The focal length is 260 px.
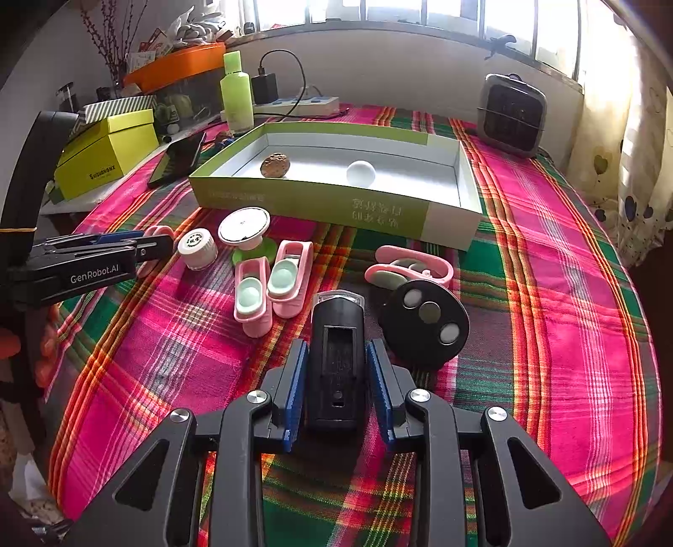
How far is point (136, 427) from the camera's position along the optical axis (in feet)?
0.317

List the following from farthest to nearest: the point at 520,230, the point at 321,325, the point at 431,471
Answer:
the point at 520,230
the point at 321,325
the point at 431,471

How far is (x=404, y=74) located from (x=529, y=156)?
34.9 centimetres

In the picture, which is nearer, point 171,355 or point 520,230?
point 171,355

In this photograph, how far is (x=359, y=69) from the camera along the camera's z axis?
1.514 ft

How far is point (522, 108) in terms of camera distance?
25.3 cm

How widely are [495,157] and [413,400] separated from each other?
0.386 meters

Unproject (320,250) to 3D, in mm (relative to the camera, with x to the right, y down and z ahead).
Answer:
(-10, -22, 175)

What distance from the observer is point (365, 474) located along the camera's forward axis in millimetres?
89

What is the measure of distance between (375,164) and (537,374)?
24.2 cm

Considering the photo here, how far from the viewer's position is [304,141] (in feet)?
0.939

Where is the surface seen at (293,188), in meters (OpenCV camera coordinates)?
(-0.030, -0.067, 0.177)

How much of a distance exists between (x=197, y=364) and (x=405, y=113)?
537 mm

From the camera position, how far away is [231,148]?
238 mm

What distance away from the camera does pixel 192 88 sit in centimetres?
42.5

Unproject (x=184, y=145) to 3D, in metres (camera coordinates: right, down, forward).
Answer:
(-0.250, -0.228, 0.334)

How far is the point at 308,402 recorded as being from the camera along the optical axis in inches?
3.98

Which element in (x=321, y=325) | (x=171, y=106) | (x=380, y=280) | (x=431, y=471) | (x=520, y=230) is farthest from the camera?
(x=171, y=106)

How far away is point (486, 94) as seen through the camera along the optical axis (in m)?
0.274

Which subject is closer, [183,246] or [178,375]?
[178,375]

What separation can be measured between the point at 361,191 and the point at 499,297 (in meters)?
0.116

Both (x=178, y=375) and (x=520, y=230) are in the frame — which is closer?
(x=178, y=375)

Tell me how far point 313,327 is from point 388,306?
0.040m
